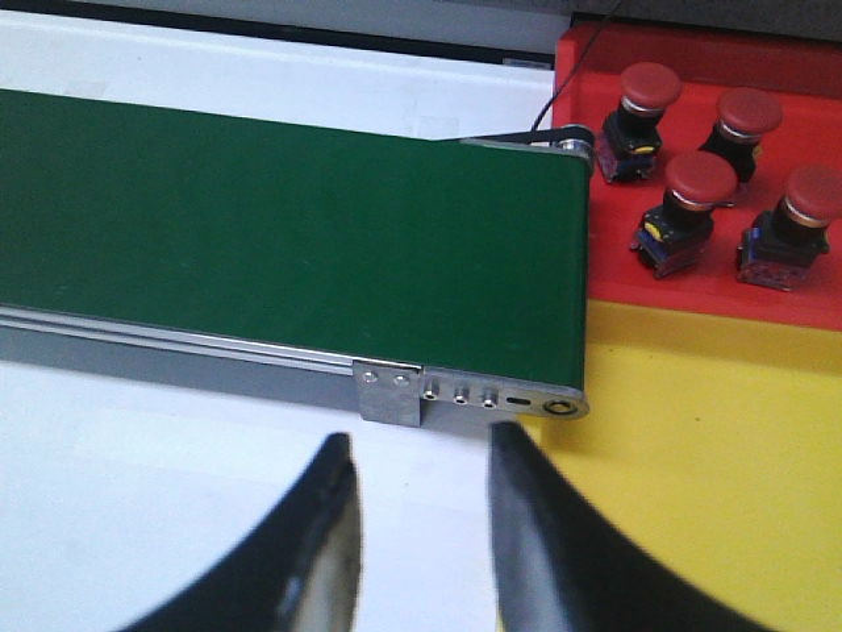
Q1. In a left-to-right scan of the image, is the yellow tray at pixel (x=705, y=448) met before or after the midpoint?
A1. after

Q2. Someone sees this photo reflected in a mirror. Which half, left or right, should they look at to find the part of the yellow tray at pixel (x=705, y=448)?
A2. left

